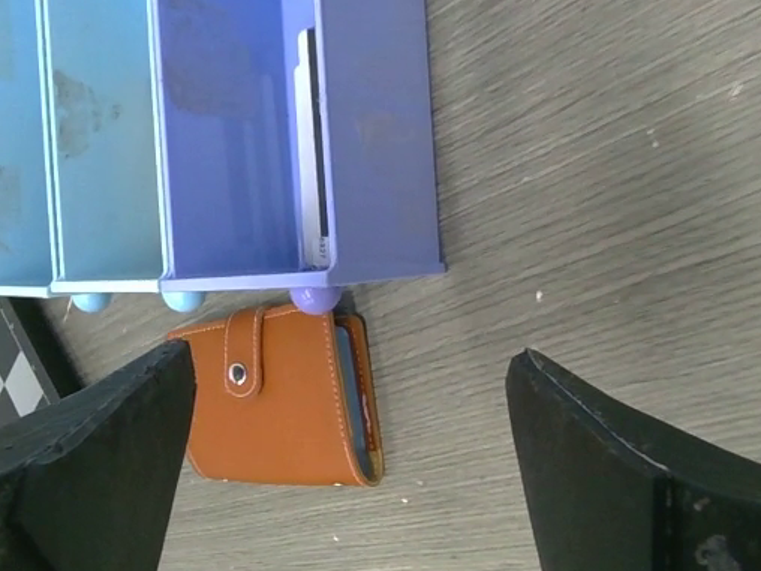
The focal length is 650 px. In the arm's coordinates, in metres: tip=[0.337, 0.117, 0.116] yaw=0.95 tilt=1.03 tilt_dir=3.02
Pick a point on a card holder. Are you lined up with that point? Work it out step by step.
Card holder: pixel (286, 430)
Spot straight below the gripper: (534, 328)
Gap right in the picture: about -0.101 m
Gap up in the picture: about -0.049 m
Picture right, in the arm's axes = (cos(yaw), sin(yaw)) = (cos(0.95), sin(0.95)) = (0.582, 0.813)
Picture up, in the arm's axes = (-sin(yaw), cos(yaw)) = (-0.813, 0.582)
Move = gap right * picture right + gap up * picture up = -0.101 * (0.582, 0.813) + (-0.049) * (-0.813, 0.582) = (-0.019, -0.111) m
Goal = tip + move = (0.337, 0.117) + (-0.019, -0.111) = (0.318, 0.006) m
Length of the move = sqrt((-0.019)^2 + (-0.111)^2) = 0.113 m
Lined up (within 0.02 m)? 0.113 >= 0.02, so no
